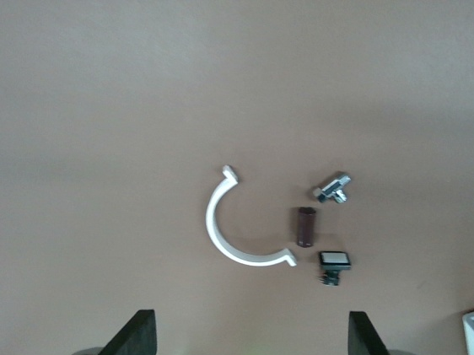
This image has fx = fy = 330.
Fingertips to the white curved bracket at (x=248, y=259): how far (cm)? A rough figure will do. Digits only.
39

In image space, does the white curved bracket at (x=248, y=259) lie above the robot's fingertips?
yes

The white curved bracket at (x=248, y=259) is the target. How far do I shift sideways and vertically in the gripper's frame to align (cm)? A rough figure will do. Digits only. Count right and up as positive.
-3, -6

